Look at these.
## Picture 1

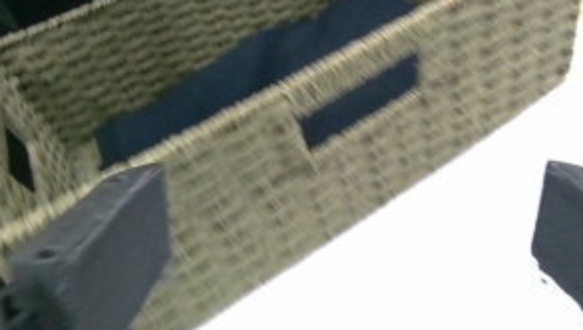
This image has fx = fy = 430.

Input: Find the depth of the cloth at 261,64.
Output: Approx. 43.4 cm.
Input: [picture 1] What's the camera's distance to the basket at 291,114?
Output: Approx. 21.6 cm.
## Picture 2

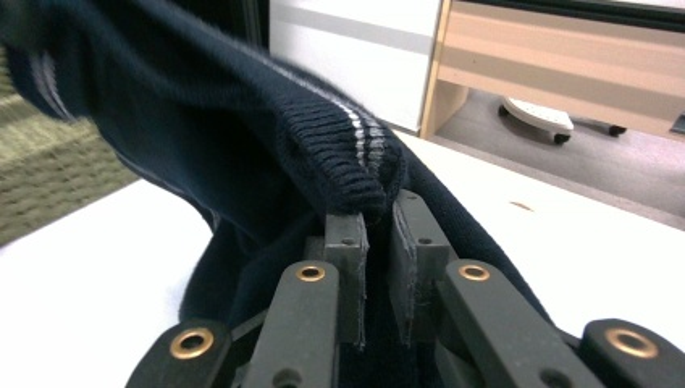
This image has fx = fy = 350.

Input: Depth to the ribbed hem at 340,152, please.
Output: Approx. 9.3 cm.
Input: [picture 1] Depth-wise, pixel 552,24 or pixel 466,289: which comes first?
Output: Pixel 466,289.
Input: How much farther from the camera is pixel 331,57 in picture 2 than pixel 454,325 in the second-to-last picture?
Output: 142.7 cm.
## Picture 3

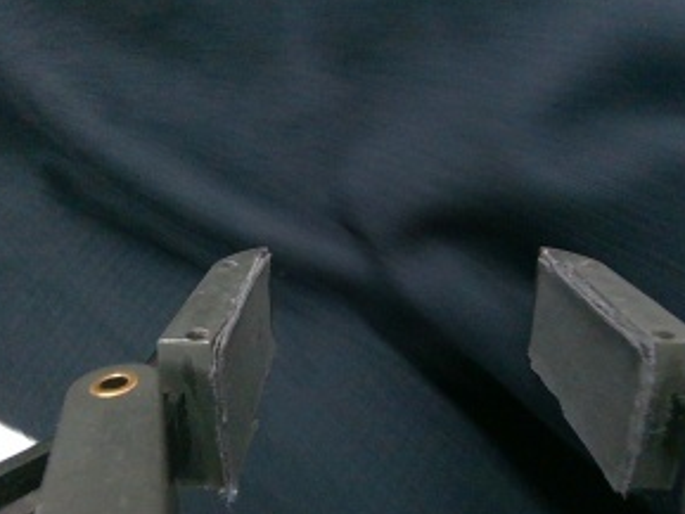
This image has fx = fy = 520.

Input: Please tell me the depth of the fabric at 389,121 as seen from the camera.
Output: Approx. 17.2 cm.
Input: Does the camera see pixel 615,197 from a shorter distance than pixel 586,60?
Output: Yes.
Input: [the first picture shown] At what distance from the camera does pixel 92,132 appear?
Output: Approx. 43.2 cm.
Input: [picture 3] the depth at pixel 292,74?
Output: Approx. 18.2 cm.
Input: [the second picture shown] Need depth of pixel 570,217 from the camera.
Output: Approx. 39.7 cm.
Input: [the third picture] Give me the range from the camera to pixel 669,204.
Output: Approx. 13.4 cm.
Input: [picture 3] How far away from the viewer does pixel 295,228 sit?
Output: Approx. 17.0 cm.
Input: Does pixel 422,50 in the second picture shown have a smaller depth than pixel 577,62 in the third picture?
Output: No.
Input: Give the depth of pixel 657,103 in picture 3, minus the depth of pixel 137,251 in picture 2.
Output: -15.5 cm.
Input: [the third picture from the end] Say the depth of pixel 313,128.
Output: Approx. 33.5 cm.
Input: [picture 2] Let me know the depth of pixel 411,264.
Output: Approx. 7.6 cm.
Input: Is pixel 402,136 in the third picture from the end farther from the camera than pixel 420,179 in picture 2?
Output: Yes.
